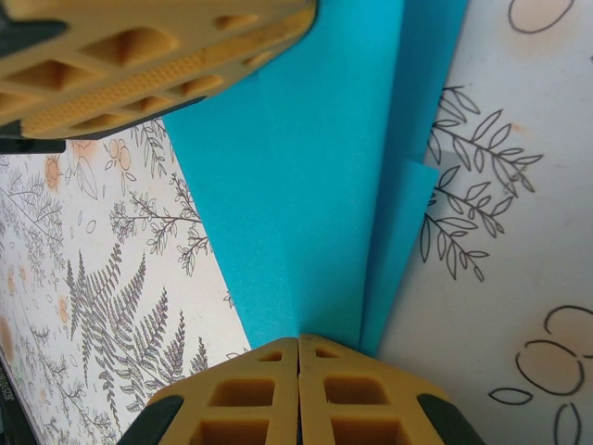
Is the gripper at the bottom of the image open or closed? It appears closed.
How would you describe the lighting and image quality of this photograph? The photograph is softly lit and slightly grainy, with the main subjects reasonably clear.
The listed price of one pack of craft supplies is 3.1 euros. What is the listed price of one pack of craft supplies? The listed price of one pack of craft supplies is 3.1 euros.
which is nearer, the point at [166, 177] or the paper at [306, 185]
Reply in plain English. Looking at the point at [166, 177] and the paper at [306, 185], what sits nearer the lens is the paper at [306, 185].
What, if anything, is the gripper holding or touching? The lower jaws appear to be gripping the edge of a piece of folded turquoise material that looks like paper.
